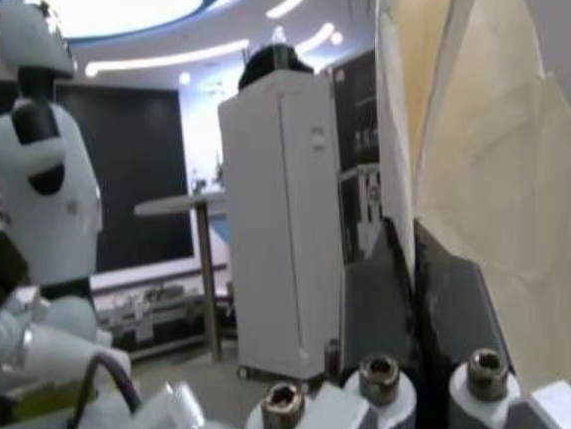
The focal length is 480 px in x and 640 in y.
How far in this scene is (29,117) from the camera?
132.2 cm

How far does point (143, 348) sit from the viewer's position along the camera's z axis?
10.613 ft

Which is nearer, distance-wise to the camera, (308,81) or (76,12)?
(308,81)

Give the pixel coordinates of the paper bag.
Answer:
[506, 192]

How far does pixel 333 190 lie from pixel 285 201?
0.837 ft

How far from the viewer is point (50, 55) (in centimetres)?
148.7

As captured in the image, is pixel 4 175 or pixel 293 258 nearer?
pixel 4 175

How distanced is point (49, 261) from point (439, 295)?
143.5 cm

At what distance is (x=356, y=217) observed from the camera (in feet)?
8.351

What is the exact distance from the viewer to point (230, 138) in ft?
7.924

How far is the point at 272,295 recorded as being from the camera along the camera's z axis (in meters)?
2.218

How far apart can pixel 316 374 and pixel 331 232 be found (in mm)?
482

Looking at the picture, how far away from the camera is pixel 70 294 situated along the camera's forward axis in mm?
1405

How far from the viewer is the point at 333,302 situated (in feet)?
7.055

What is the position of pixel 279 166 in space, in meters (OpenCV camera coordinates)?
(-0.012, -0.149, 2.126)

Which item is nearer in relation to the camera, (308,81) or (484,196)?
(484,196)

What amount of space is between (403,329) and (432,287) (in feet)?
0.042

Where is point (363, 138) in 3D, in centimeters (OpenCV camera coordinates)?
(52.5, -37.0, 315.1)
